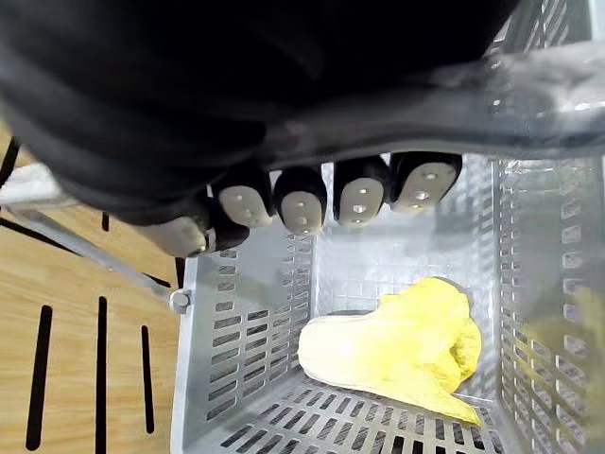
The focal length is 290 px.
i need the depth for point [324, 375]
approx. 12.2 inches
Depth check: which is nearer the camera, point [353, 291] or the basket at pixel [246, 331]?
the basket at pixel [246, 331]
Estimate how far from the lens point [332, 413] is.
approx. 10.4 inches
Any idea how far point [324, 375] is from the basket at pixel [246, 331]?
approx. 4.2 inches
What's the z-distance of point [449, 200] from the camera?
approx. 12.0 inches
